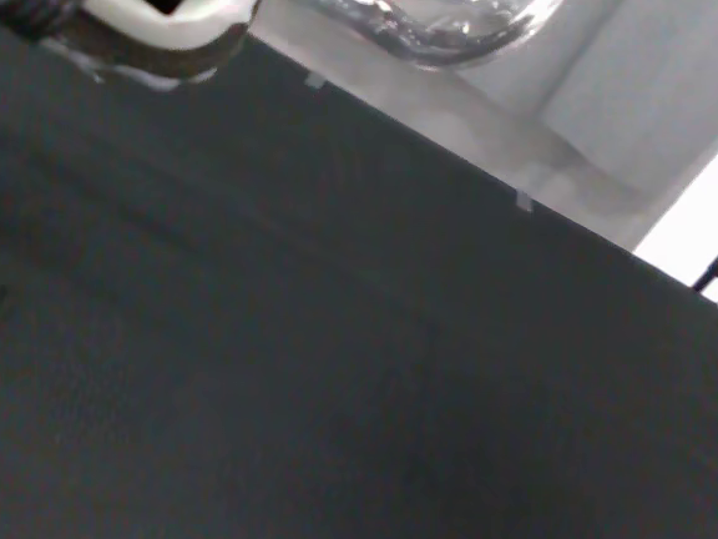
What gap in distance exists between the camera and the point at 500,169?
1278mm

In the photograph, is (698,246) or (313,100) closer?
(313,100)

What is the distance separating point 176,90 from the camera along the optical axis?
0.649m

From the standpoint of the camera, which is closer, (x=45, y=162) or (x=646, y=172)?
(x=45, y=162)

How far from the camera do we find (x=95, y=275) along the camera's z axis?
44.4 centimetres

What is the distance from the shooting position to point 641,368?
67.0 centimetres

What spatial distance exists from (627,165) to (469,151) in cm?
25.3

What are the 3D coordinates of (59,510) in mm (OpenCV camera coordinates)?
(-128, 103, 330)

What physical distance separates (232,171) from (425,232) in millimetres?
181

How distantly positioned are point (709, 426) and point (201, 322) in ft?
1.475

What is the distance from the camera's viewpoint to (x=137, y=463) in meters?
0.365

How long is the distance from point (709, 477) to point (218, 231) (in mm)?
418

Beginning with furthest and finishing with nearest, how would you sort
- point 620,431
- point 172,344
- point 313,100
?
point 313,100
point 620,431
point 172,344

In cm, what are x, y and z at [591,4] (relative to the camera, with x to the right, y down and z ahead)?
(33.4, -38.2, 109.7)

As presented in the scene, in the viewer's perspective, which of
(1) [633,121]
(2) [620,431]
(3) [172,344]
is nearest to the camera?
(3) [172,344]

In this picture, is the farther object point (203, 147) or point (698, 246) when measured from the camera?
point (698, 246)

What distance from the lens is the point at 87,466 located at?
1.155ft

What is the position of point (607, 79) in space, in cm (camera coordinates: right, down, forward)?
(37.2, -28.5, 113.9)

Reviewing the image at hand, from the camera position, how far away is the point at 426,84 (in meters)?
1.243

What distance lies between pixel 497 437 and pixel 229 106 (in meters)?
0.367

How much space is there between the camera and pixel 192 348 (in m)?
0.437

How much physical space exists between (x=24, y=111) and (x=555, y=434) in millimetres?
431

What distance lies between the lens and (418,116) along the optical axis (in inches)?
50.11
